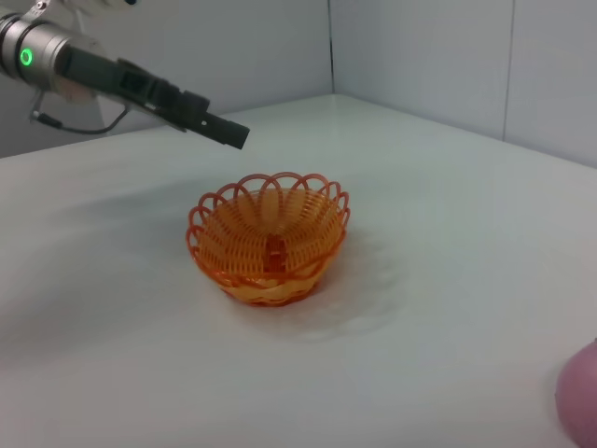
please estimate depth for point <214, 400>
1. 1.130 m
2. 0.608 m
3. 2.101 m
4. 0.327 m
4
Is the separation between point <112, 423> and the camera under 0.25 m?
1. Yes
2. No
2
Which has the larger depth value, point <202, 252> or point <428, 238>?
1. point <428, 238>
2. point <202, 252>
1
